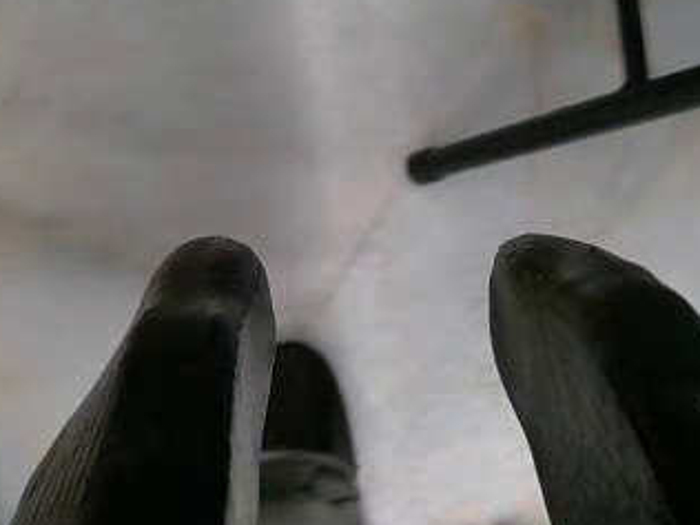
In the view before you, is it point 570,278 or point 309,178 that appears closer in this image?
point 570,278

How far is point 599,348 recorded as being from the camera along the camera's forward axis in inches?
2.94

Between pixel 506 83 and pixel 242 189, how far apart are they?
20.8 centimetres

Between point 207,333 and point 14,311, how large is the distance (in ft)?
1.980

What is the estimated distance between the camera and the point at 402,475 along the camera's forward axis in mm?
638

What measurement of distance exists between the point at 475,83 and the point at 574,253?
57.3 cm

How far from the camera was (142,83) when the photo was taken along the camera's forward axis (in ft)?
2.086

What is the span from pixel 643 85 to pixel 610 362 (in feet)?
1.425

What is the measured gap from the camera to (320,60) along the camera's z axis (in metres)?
0.642

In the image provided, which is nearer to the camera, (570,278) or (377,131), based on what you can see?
(570,278)

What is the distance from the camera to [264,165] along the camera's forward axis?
2.096 feet

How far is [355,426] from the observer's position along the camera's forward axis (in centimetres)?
63.8

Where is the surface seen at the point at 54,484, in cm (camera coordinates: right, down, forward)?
(-2.1, 1.6, 6.4)

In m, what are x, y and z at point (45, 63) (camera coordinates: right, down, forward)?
(-0.226, -0.148, 0.633)

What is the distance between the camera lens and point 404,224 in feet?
2.108

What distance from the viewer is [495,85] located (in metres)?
0.648

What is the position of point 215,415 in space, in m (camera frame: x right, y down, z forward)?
(-0.010, 0.011, 0.065)

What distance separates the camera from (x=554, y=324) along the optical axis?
0.274 ft

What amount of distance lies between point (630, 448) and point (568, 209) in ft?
1.960

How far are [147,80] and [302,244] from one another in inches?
6.55
